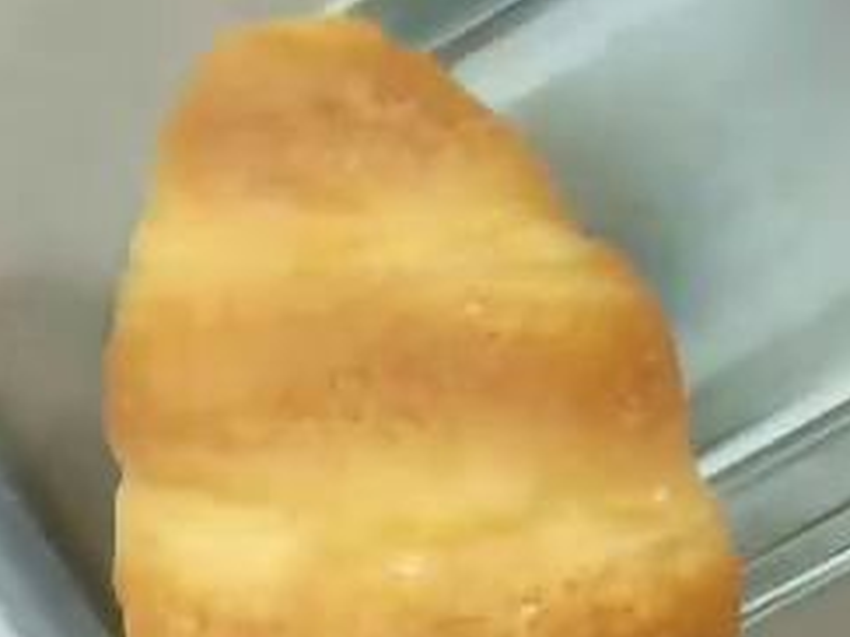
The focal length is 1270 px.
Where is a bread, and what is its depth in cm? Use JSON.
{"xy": [425, 558], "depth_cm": 8.5}
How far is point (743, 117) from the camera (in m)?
0.251
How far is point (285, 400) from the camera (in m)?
0.088
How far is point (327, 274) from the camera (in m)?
0.090
